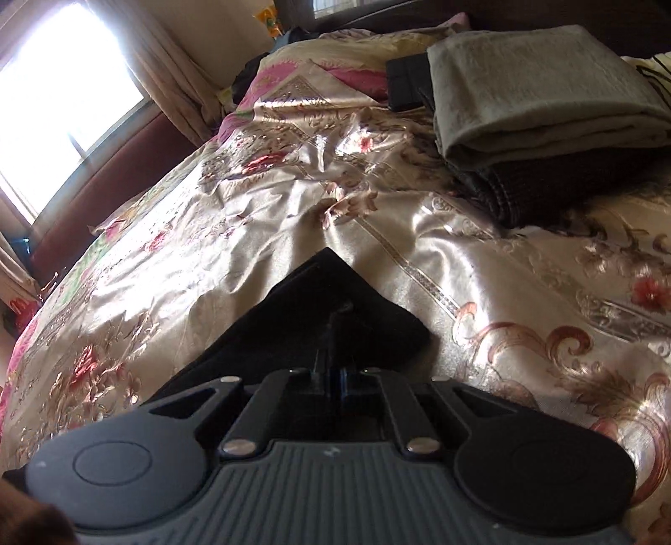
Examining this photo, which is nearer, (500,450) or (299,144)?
(500,450)

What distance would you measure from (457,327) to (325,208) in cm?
19.8

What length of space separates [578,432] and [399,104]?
1.299 feet

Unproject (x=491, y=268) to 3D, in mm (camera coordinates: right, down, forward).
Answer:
(85, -7, 151)

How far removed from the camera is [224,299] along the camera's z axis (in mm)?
273

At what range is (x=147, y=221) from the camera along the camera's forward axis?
66.2cm

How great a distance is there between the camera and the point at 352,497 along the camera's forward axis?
44mm

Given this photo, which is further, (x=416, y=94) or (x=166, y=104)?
(x=166, y=104)

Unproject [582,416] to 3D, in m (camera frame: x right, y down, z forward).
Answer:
(0.095, 0.051, 0.081)

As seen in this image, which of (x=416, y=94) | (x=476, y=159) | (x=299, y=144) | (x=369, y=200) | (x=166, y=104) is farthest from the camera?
(x=166, y=104)

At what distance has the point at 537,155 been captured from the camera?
15.5cm

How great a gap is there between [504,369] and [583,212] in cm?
12.9

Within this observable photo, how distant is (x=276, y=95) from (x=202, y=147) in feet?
1.950

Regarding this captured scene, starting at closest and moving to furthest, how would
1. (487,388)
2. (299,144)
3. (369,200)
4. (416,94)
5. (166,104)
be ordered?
(487,388)
(369,200)
(416,94)
(299,144)
(166,104)

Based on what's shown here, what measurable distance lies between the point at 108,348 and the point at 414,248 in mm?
414

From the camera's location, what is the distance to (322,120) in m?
0.480

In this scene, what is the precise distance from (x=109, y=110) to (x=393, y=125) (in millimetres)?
2339

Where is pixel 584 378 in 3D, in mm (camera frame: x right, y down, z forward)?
(98, 37, 87)

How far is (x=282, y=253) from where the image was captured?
28.1 centimetres

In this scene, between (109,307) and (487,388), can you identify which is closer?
(487,388)

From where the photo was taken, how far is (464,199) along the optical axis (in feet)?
0.706

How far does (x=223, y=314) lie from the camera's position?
0.263 metres

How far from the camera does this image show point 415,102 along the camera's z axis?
33.3cm
